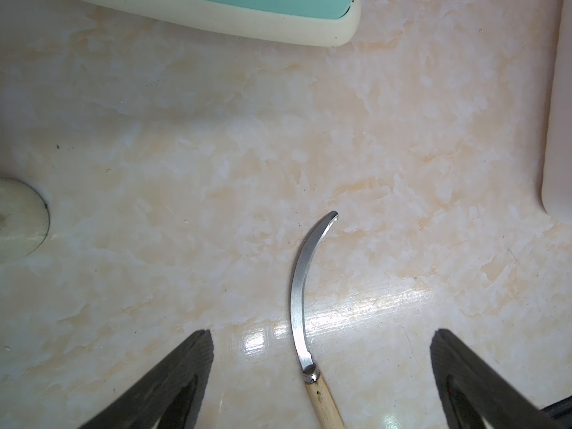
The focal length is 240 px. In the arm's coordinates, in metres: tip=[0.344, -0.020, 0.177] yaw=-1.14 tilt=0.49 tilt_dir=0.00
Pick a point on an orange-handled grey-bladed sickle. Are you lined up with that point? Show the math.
Orange-handled grey-bladed sickle: pixel (317, 387)
Where the gripper would land: (284, 253)
Gap right in the image: about 0.031 m
Gap up in the image: about -0.129 m
Image right, in the arm's axes = (cos(yaw), sin(yaw)) = (cos(-1.14), sin(-1.14)) = (0.418, -0.909)
Image up, in the arm's axes = (-sin(yaw), cos(yaw)) = (0.909, 0.418)
Move = gap right * image right + gap up * image up = 0.031 * (0.418, -0.909) + (-0.129) * (0.909, 0.418) = (-0.104, -0.082) m
New position = tip + move = (0.344, -0.020) + (-0.104, -0.082) = (0.240, -0.102) m
Distance to move = sqrt((-0.104)^2 + (-0.082)^2) = 0.132 m
Lined up (within 0.02 m)? 0.132 >= 0.02, so no
